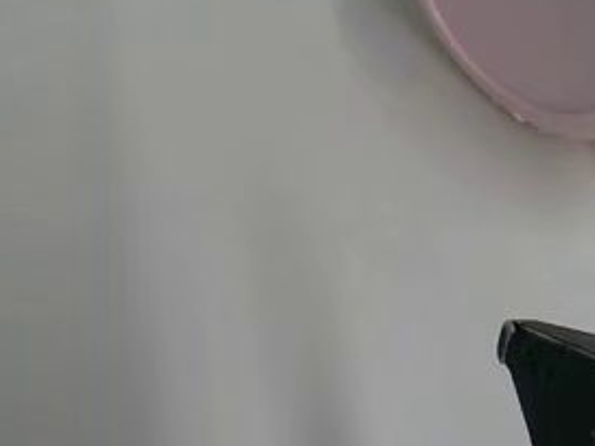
Question: Where along the depth axis is the table located at (364, 267), counting from the camera (cm)? No need to be exact.
Answer: 20 cm

Question: Tell me if the surface at (410, 73) is nearer to the camera than 10 cm. Yes or no?
Answer: No

Question: What distance is the surface at (119, 132) from the camera at (cm)? No need to be exact.
Answer: 21 cm

Question: How far is the surface at (88, 414) to the surface at (248, 287) (cm)? No need to be exact.
Answer: 5 cm

Question: Based on this photo, what's the distance between the surface at (477, 149) and the table located at (364, 267) (cm)? No need to be exact.
Answer: 4 cm

Question: Out of the surface at (477, 149) and the surface at (88, 414), which is closer in?
Answer: The surface at (88, 414)

Question: Please tell me the depth of the surface at (248, 287) as seen from the camera. (Unit: cm) No need to be exact.
Answer: 20 cm

